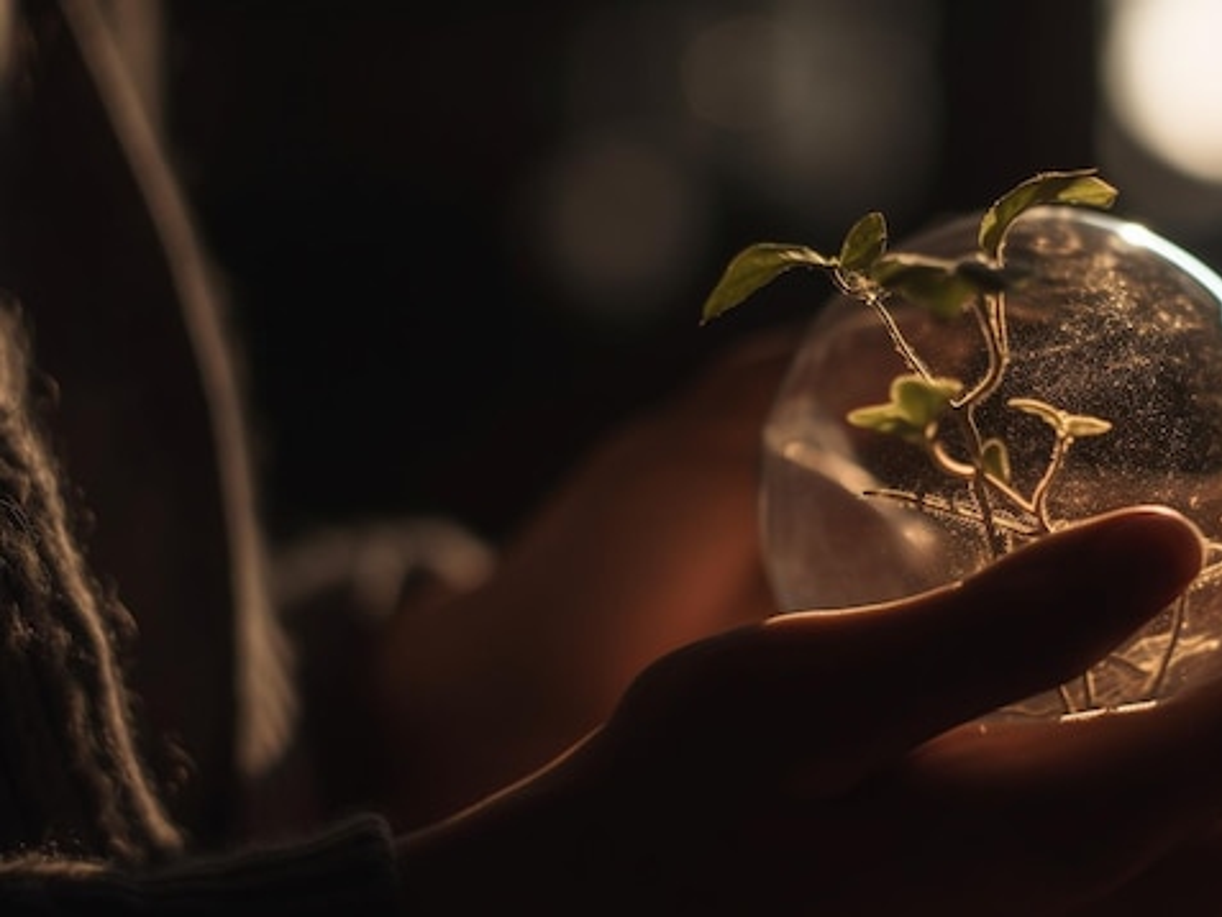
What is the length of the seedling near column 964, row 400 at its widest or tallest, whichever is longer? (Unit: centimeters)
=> I'd put the seedling near column 964, row 400 at 9.2 cm.
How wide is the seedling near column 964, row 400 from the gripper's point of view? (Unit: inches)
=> Somewhere near 2.6 in.
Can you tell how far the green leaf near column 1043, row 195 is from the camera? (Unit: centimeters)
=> 49.8 cm or so.
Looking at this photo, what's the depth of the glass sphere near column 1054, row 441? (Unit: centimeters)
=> 50.5 cm, roughly.
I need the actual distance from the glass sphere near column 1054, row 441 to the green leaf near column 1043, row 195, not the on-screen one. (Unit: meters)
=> Approximately 0.042 m.
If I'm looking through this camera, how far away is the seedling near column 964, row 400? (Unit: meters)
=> 0.508 m from the camera.
